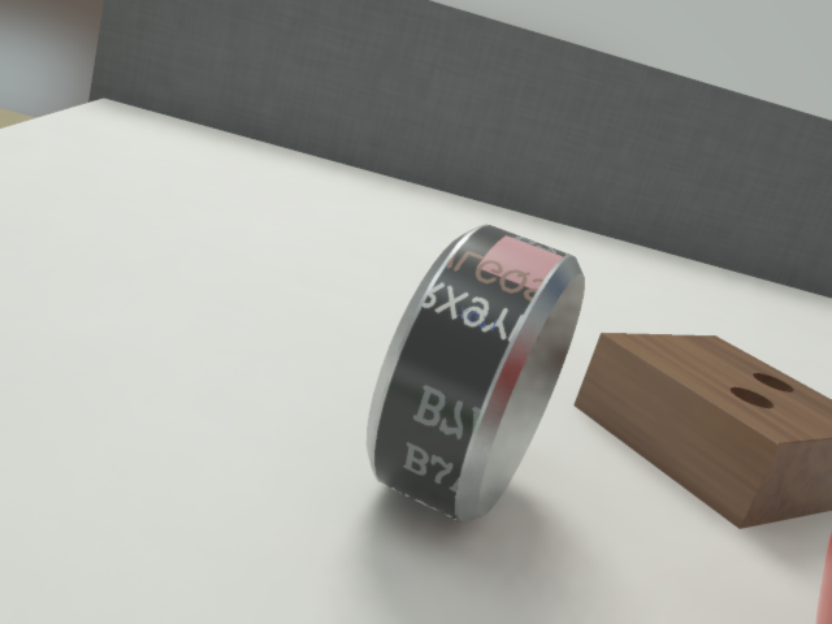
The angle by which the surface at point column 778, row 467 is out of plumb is 0 degrees.
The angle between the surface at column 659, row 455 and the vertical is 0 degrees.
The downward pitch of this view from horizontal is 18 degrees.
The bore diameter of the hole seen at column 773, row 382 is 0.017m.
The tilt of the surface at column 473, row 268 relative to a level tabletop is 32 degrees.
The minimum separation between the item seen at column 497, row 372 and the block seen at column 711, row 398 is 0.063m.
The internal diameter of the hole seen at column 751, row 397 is 0.017m.
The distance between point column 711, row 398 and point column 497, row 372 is 0.138m.
